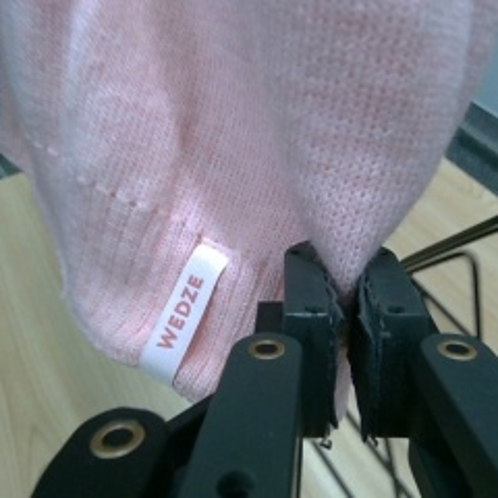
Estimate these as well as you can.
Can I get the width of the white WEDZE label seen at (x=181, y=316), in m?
Approximately 0.012 metres.

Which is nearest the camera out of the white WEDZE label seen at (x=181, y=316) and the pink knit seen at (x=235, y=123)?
The pink knit.

